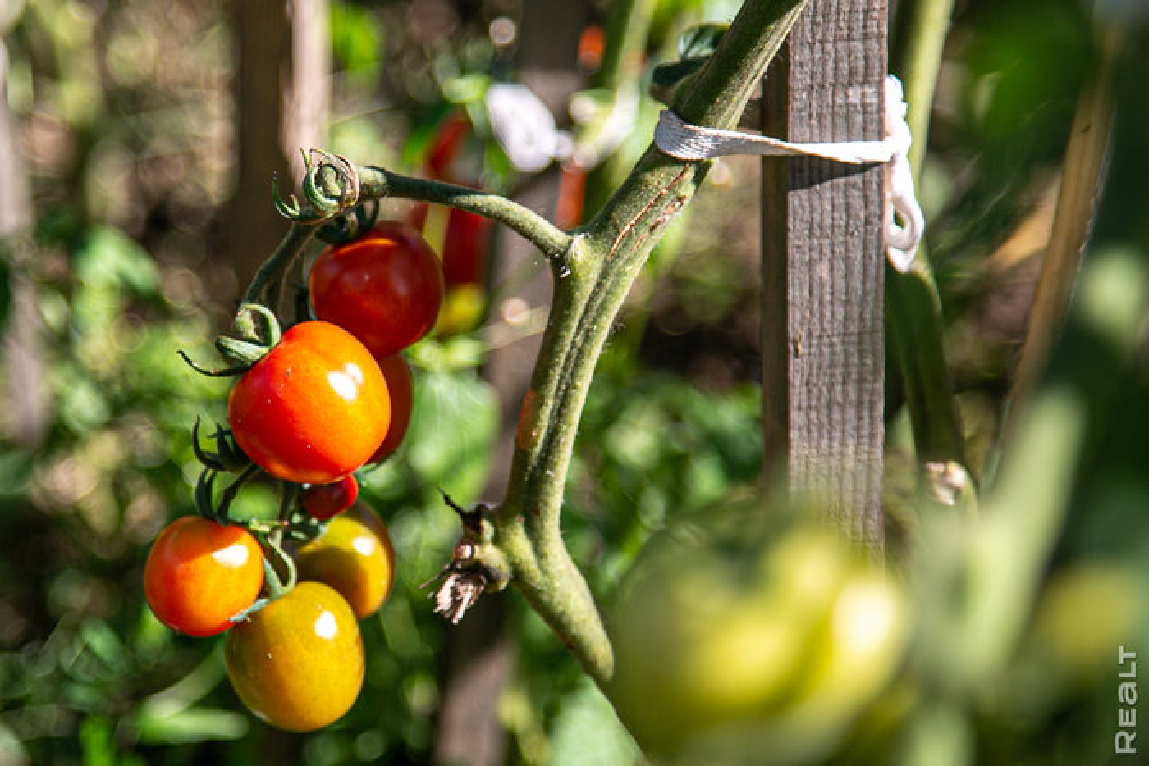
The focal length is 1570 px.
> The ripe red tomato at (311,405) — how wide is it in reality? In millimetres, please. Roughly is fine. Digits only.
31
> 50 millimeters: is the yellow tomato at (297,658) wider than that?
nope
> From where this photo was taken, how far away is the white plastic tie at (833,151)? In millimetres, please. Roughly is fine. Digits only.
326
